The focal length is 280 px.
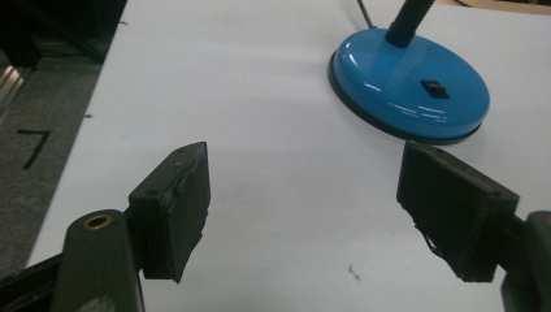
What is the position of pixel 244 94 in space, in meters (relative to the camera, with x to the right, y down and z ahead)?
(-0.024, -0.049, 0.223)

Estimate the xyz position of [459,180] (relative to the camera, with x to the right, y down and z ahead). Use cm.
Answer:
(4.9, 0.6, 7.4)

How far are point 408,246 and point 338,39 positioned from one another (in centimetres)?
23.3

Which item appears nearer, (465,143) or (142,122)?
(142,122)

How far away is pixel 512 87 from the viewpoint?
29.9cm

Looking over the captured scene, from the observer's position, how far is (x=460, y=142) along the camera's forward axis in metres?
0.228

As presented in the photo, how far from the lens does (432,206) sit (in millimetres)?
84

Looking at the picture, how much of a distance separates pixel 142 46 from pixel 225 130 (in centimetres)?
12.3

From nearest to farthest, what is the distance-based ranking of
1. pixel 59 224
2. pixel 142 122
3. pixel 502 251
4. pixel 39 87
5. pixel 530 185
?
pixel 502 251 → pixel 59 224 → pixel 142 122 → pixel 530 185 → pixel 39 87

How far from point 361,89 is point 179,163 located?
0.587ft

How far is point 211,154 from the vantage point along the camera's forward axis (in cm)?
18.0

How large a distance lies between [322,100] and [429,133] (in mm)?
85

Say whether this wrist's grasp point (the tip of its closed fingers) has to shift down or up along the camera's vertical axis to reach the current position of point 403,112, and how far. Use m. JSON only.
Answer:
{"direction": "up", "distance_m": 0.035}

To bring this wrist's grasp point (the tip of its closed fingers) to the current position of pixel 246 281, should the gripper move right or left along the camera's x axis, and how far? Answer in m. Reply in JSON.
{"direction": "left", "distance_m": 0.024}

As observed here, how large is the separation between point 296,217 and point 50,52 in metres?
1.480

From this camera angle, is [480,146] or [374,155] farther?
[480,146]

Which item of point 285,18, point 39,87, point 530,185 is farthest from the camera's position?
point 39,87

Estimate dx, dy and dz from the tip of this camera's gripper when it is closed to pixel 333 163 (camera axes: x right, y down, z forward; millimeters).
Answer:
(29, 3, 80)

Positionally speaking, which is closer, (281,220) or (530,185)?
(281,220)

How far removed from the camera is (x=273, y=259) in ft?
0.469

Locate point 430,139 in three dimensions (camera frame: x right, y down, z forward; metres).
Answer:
(0.120, -0.013, 0.217)

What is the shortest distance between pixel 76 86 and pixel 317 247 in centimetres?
126.6

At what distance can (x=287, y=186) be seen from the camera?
173 mm

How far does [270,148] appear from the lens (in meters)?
0.191

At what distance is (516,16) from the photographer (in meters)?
0.445

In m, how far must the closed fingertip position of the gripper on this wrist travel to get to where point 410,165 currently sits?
0.039

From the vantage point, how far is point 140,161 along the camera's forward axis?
0.168 metres
